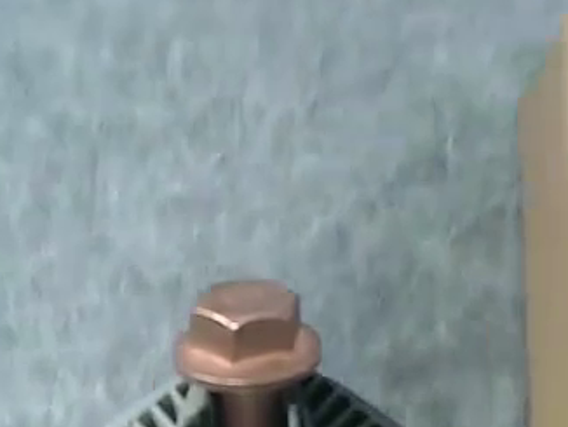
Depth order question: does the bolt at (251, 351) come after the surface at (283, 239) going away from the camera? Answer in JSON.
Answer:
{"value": false}
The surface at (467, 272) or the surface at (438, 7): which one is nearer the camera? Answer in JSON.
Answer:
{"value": "surface at (467, 272)"}
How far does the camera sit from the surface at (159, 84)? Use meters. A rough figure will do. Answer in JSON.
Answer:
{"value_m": 0.23}
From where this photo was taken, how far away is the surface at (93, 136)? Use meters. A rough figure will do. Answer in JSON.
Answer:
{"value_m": 0.22}
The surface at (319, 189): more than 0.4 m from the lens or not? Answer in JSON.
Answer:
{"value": false}
